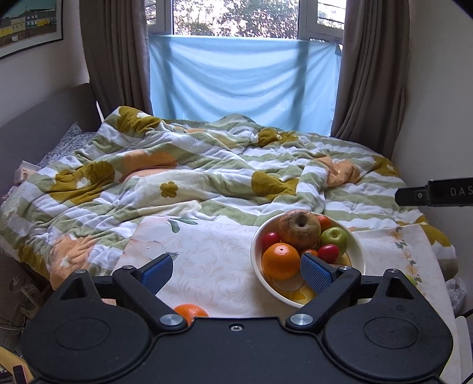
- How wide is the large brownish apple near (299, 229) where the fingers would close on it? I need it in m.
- 0.071 m
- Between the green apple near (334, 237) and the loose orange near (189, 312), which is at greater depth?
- the green apple
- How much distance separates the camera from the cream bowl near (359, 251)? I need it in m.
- 0.339 m
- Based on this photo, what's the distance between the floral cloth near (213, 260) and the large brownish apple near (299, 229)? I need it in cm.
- 15.1 cm
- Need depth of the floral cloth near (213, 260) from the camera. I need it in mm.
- 365 mm
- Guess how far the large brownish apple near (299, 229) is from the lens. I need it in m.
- 0.339 m
